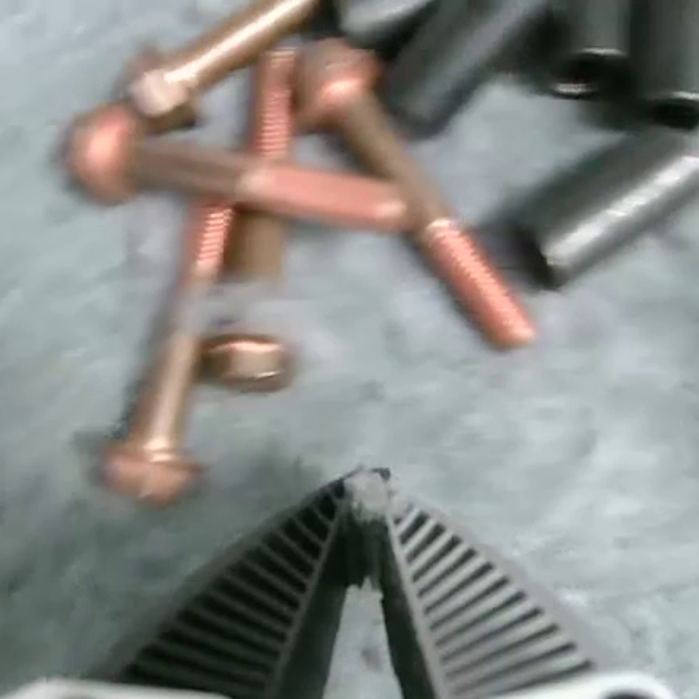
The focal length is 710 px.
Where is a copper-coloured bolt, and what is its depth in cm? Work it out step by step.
Pixel: (110, 157)
Opposite edges: (68, 148), (389, 183)
Apparent size = √((389 - 68)² + (183 - 148)²) = 323 px
Actual size ≈ 6.6 cm
Distance from the camera = focal length × actual size / apparent size = 710 × 6.6 / 323 = 14.5 cm
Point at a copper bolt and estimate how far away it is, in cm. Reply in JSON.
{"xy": [167, 84], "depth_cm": 14.7}
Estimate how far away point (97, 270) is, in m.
0.14
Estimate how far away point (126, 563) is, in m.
0.14
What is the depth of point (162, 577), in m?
0.14
